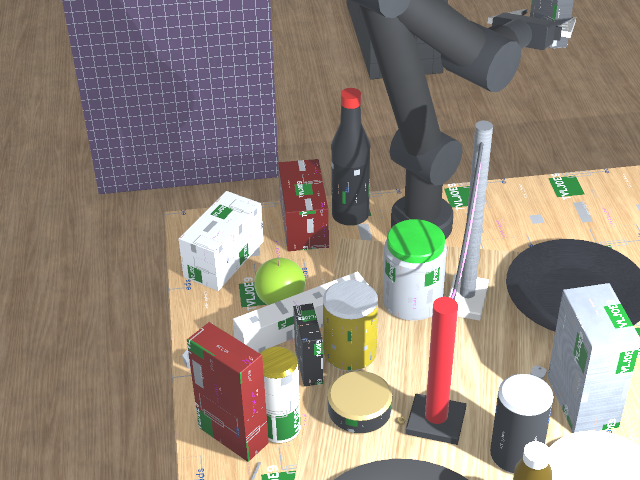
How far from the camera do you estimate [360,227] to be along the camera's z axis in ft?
5.779

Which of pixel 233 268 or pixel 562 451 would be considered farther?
pixel 233 268

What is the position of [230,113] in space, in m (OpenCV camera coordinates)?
(-0.236, -0.333, 2.922)

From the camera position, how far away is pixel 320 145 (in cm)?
319.6

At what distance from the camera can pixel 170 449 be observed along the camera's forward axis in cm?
238.0

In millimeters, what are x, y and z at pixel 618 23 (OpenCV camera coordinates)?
(991, -719, 3681)

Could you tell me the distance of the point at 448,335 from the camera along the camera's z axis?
1.333 metres

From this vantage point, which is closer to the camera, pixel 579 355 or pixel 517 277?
pixel 579 355

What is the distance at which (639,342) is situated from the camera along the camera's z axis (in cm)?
134.3

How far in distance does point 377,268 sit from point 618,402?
1.422 ft

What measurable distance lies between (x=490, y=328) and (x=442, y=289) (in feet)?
0.290

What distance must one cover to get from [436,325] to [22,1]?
293.9 cm

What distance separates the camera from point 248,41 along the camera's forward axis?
278.8cm

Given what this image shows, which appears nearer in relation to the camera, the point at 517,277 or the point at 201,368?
the point at 201,368

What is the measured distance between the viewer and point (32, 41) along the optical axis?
3.653 meters

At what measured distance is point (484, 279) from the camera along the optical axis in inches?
64.74

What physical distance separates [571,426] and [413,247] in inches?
12.52
